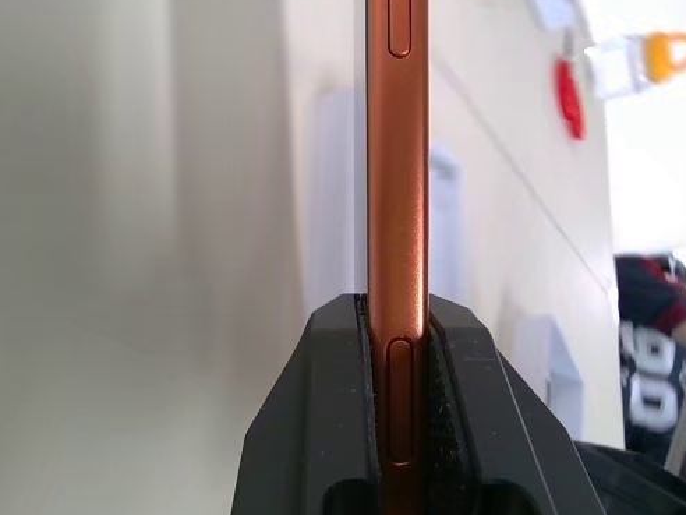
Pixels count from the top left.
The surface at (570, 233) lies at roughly 562 millimetres from the camera.
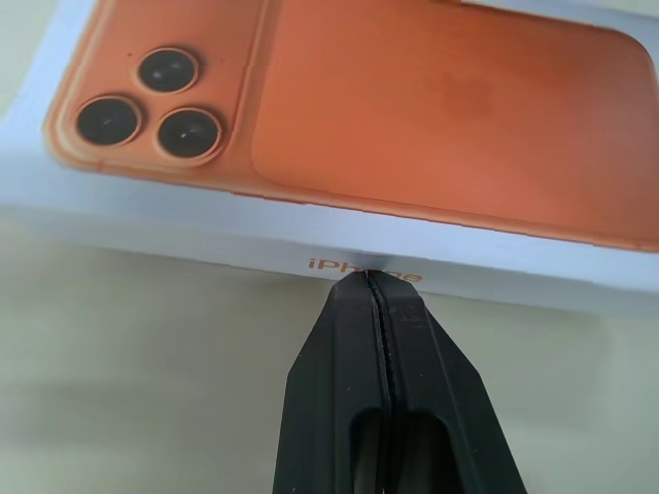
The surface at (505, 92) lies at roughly 103 millimetres from the camera.
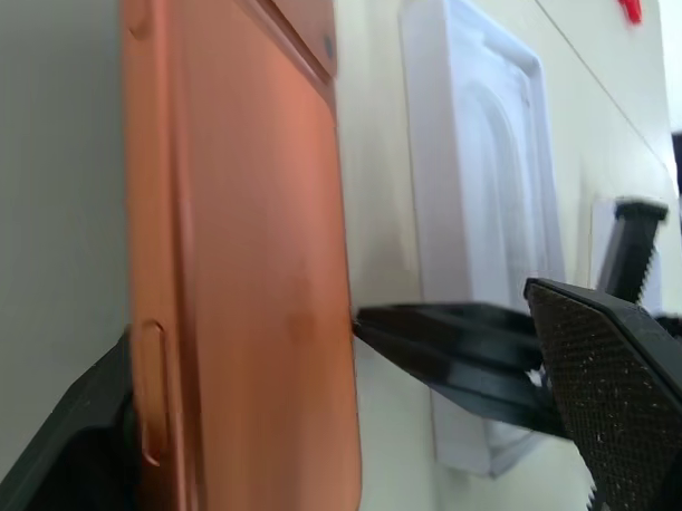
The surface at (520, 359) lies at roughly 121 millimetres from the camera.
